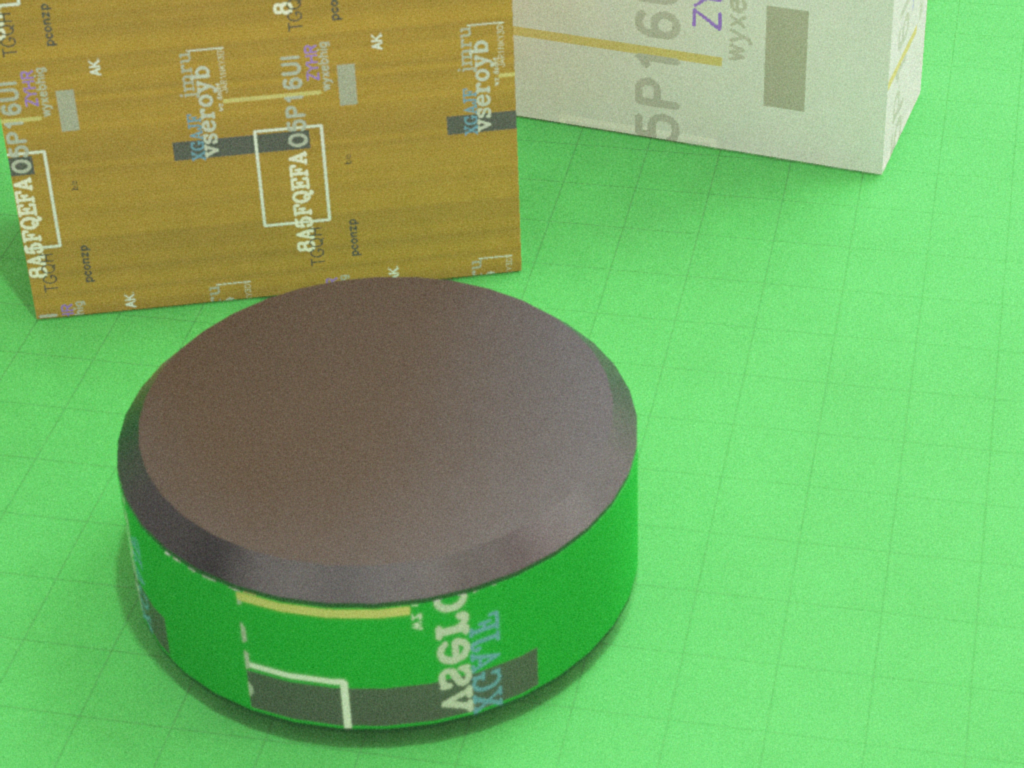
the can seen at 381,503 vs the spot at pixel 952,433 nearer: can seen at 381,503
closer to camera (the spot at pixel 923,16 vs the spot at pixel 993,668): spot at pixel 993,668
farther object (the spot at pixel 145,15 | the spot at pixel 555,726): spot at pixel 145,15
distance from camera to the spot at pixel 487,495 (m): 0.374
